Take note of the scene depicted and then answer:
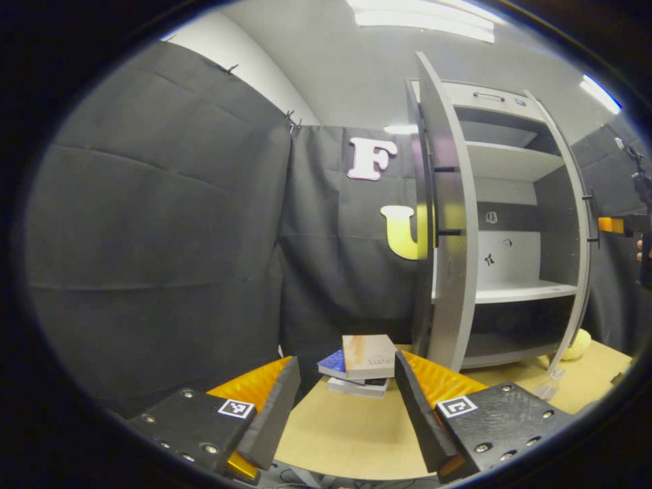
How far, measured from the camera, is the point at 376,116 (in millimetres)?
2416

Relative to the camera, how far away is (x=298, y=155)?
112.4cm

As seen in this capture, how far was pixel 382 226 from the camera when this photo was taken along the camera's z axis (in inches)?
39.05

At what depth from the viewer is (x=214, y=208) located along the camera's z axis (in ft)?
2.334

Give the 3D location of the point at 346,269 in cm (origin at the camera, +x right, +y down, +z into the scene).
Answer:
(9.2, 13.1, 99.5)

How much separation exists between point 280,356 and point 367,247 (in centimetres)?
78.4

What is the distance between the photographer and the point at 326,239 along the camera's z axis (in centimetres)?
103.0

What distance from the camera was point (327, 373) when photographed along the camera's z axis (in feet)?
2.018

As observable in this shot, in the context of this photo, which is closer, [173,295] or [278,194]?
[173,295]

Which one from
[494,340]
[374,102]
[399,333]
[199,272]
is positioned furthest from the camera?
[374,102]

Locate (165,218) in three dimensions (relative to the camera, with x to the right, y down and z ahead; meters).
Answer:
(-0.491, -0.091, 0.523)

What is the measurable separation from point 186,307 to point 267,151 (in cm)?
88.2

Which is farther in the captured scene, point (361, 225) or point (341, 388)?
point (361, 225)

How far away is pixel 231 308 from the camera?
0.747m

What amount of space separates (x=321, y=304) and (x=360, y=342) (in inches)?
12.36

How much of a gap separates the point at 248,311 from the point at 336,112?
2.896m

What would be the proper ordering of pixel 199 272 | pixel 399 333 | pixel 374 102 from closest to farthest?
pixel 199 272
pixel 399 333
pixel 374 102

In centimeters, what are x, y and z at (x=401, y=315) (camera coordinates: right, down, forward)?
(34.7, 37.5, 91.4)

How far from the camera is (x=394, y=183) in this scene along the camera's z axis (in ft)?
3.380

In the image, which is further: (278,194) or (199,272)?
(278,194)

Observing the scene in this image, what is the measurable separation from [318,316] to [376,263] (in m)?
0.405

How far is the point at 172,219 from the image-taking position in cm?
54.8

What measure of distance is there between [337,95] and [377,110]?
1.869ft
